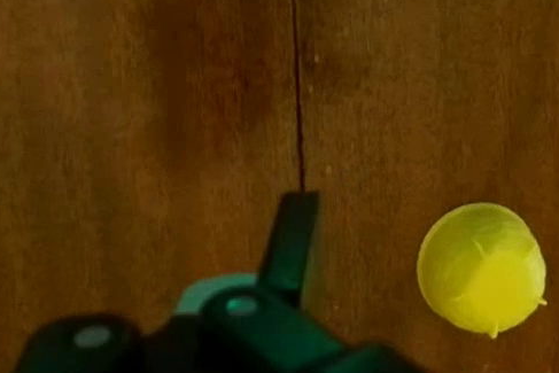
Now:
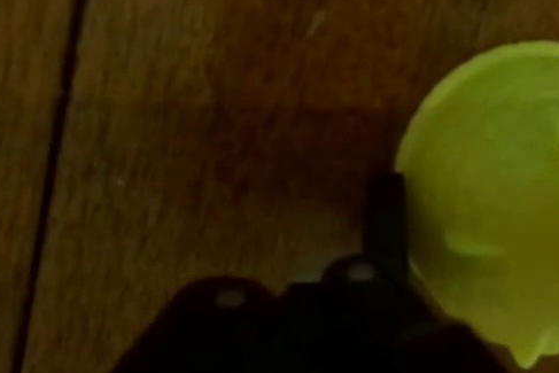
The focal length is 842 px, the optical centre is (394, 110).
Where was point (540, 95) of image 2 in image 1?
[505, 218]
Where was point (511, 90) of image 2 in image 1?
[494, 219]
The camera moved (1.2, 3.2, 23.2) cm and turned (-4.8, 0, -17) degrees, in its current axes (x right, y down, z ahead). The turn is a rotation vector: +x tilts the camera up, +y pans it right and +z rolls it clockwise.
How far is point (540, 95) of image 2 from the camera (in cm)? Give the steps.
Match in image 1: (505, 218)
Lens distortion: small
Without the rotation = (505, 218) rotated by (4.8, 0, 17) degrees = (478, 175)
Disparity in y = 175 − 95 = 80 px
Pixels from centre = 175 − 110 = 65 px
Depth = (focal length × move down − pixels from centre × move ahead) / disparity = (842 × 3.2 − 65 × 23.2) / 80 = (2694.4 − 1508) / 80 = 1186.4 / 80 = 14.8 cm
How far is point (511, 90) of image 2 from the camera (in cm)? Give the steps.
Match in image 1: (494, 219)
Lens distortion: small
Without the rotation = (494, 219) rotated by (4.8, 0, 17) degrees = (468, 173)
Disparity in y = 173 − 90 = 83 px
Pixels from centre = 173 − 110 = 63 px
Depth = (focal length × move down − pixels from centre × move ahead) / disparity = (842 × 3.2 − 63 × 23.2) / 83 = (2694.4 − 1461.6) / 83 = 1232.8 / 83 = 14.9 cm
